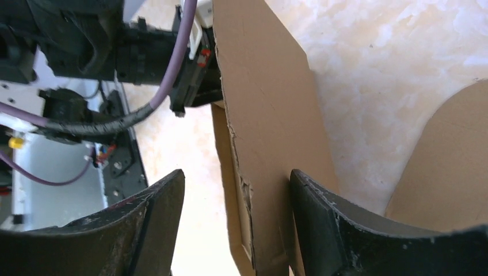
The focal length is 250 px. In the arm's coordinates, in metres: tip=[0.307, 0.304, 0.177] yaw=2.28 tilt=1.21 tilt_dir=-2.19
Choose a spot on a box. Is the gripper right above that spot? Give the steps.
Box: pixel (268, 123)
Going straight down, the gripper lands at: (315, 190)
Gap right in the image ≈ 0.020 m (as if seen from straight overhead; perspective puts the point's pixel left of the landing spot)
Gap up in the image ≈ 0.028 m
Image right, in the arm's axes = (cos(yaw), sin(yaw)) = (cos(2.28), sin(2.28)) = (-0.651, 0.759)
Image up, in the arm's axes = (-sin(yaw), cos(yaw)) = (-0.759, -0.651)
Move = gap right × image right + gap up × image up = 0.020 × (-0.651, 0.759) + 0.028 × (-0.759, -0.651) = (-0.034, -0.003) m
Goal = tip + move = (0.307, 0.304) + (-0.034, -0.003) = (0.273, 0.301) m
Length of the move = √((-0.034)² + (-0.003)²) = 0.034 m
Lined up (within 0.02 m)? 0.034 ≥ 0.02, so no
